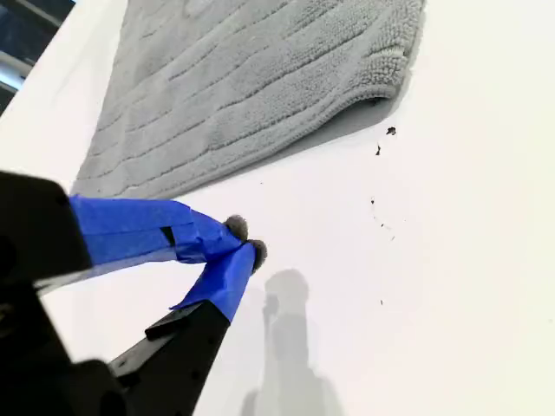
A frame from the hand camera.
towel (x, y)	(252, 78)
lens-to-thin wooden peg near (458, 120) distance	Not found
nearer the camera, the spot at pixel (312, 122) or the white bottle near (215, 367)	Can't see any white bottle
